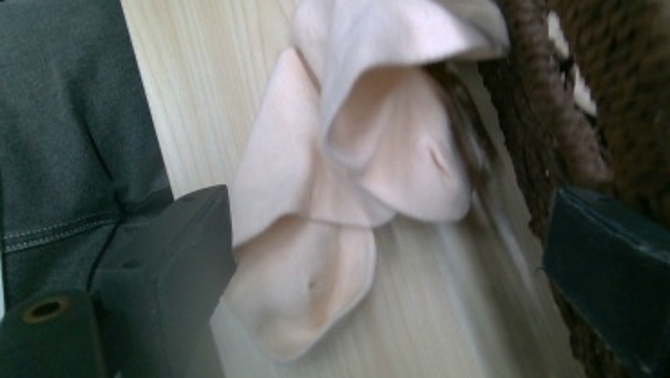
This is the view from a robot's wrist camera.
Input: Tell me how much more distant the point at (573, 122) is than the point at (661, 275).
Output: 51 mm
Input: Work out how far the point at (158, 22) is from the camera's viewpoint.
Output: 199 mm
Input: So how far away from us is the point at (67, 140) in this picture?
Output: 279 mm
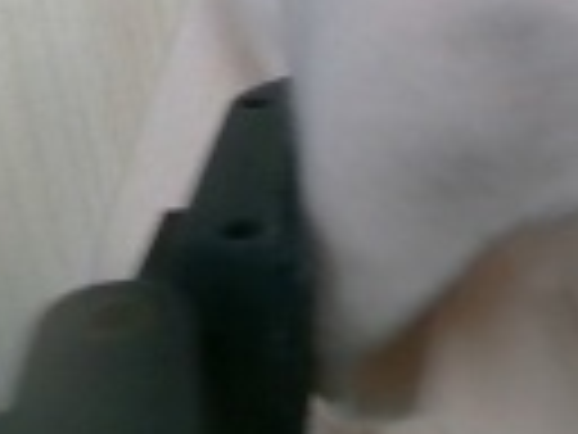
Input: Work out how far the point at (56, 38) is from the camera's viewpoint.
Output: 182 mm
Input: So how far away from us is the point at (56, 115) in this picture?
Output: 184 mm
